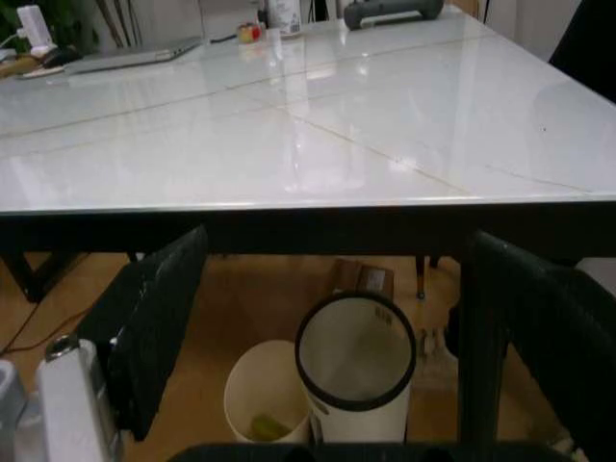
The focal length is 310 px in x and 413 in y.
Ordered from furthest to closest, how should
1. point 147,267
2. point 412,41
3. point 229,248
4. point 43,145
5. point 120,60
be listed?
point 120,60 > point 412,41 > point 43,145 > point 229,248 > point 147,267

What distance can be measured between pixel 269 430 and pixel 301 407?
111mm

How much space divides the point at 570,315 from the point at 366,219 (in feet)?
0.49

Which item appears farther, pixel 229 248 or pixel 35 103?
pixel 35 103

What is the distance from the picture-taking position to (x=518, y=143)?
9.65 inches

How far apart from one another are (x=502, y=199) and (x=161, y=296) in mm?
205

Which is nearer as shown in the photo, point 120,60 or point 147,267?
point 147,267

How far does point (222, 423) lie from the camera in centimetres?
98.1

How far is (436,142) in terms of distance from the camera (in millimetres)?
264

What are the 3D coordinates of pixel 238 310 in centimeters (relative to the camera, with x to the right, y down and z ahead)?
(-28.5, 24.6, 130.5)

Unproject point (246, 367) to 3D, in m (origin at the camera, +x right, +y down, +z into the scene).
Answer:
(-0.156, 0.267, 0.820)

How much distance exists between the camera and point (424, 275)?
51.62 inches

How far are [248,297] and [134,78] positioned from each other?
83.9 cm

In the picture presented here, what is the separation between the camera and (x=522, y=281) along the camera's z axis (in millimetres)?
97

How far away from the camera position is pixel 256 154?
0.30 metres

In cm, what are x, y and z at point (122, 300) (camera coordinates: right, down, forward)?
(-4.8, 1.4, 8.1)

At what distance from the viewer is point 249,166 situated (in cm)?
28.2

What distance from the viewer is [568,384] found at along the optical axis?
0.08 metres

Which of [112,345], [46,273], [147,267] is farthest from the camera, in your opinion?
[46,273]

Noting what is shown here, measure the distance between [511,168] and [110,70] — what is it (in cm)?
86.3

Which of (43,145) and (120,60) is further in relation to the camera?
(120,60)

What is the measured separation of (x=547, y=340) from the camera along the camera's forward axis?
8.8 cm

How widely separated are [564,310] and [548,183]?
15.7 cm
